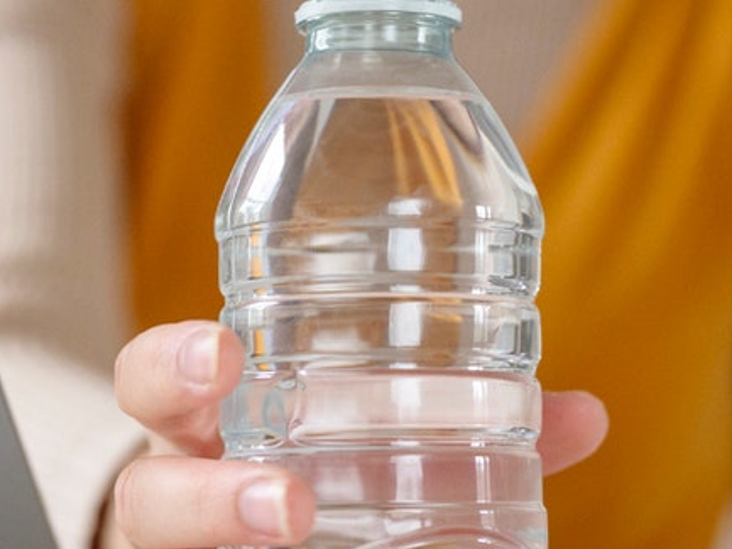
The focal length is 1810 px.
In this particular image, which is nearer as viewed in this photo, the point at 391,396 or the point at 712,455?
the point at 391,396

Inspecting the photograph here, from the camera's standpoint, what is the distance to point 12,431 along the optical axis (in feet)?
1.38

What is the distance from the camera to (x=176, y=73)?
45.5 inches

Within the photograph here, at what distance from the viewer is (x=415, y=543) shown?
1.64ft

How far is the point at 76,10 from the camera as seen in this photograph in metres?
1.09

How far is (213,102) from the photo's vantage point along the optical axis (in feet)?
3.74

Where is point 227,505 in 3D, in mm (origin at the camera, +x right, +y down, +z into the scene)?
(-32, 53, 415)

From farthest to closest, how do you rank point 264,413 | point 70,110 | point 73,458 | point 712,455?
point 712,455 > point 70,110 > point 73,458 > point 264,413

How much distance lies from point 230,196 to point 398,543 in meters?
0.11

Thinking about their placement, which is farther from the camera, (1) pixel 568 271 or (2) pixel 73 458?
(1) pixel 568 271

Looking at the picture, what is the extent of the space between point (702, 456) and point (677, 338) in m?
0.08

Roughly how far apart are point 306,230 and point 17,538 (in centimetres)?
13

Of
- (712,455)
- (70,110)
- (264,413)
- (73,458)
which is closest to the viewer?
(264,413)

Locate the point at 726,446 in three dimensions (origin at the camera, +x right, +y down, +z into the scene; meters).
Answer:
(0.24, 0.12, 1.24)

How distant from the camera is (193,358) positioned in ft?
1.38

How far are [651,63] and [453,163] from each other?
73 cm

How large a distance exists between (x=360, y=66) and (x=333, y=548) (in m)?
0.13

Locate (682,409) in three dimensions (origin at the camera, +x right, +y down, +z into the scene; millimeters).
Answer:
(205, 88, 1187)

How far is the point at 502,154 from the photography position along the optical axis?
53 centimetres

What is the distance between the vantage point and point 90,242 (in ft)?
3.21

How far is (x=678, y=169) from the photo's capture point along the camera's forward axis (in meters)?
1.21

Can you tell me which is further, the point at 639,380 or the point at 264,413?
the point at 639,380

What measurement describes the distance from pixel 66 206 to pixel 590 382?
0.36 metres
